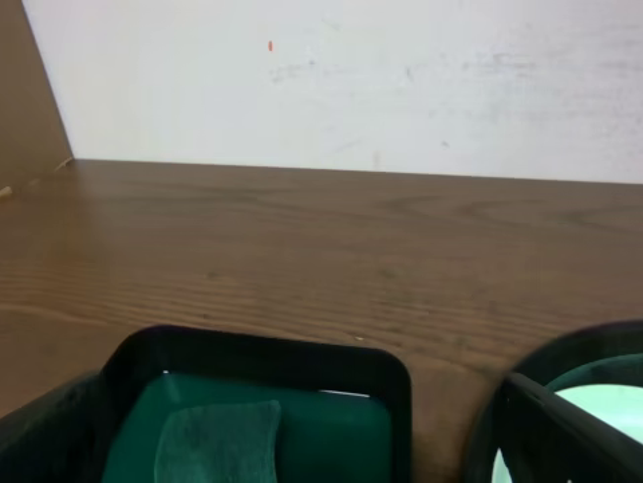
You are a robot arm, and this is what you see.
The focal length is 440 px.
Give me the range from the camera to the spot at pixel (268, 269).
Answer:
421 millimeters.
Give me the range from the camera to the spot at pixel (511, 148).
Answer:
553 millimeters.
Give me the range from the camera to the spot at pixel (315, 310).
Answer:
368 millimeters.
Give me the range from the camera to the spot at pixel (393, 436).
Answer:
266 millimeters.
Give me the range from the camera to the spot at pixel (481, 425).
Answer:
260 millimeters.
